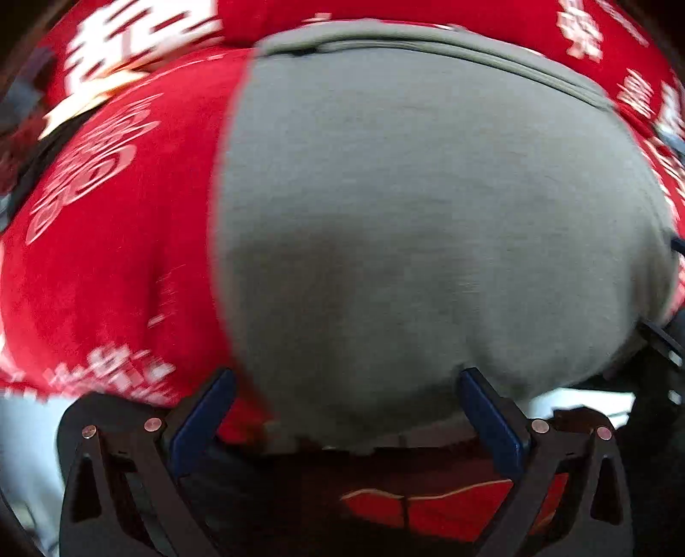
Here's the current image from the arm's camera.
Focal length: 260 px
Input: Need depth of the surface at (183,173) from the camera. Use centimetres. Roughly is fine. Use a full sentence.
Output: The z-distance from the camera to the surface at (183,173) is 14 centimetres.
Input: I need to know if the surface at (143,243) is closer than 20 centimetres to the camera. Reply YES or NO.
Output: YES
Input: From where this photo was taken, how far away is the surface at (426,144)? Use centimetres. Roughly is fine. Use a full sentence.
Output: From the lens, the surface at (426,144) is about 11 centimetres away.
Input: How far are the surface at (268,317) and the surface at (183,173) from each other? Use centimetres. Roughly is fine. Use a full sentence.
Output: The direct distance between the surface at (268,317) and the surface at (183,173) works out to 12 centimetres.
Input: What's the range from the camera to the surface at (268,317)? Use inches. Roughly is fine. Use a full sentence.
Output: From the lens, the surface at (268,317) is about 5 inches away.
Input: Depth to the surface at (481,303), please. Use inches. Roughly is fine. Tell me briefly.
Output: The depth of the surface at (481,303) is 4 inches.
